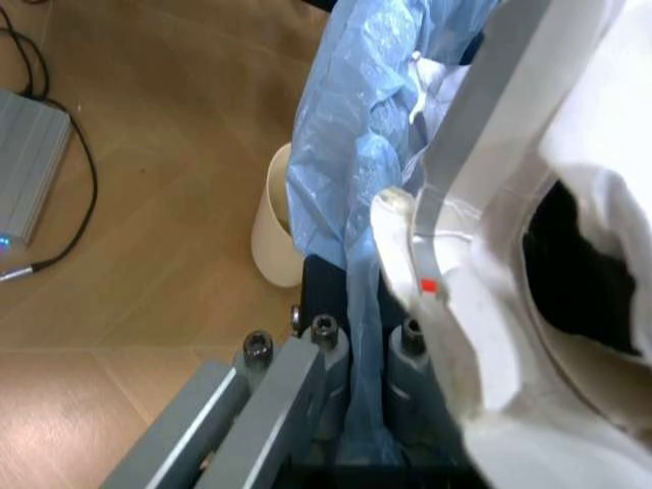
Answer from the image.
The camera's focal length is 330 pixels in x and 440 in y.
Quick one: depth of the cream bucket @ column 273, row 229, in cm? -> 74.4 cm.
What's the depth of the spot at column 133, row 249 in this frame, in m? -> 0.794 m.
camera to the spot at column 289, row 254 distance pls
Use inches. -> 29.9 in.
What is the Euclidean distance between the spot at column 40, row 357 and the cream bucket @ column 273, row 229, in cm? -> 50.7 cm.
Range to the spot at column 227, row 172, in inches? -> 38.0 in.
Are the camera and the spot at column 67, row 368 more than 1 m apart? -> No.
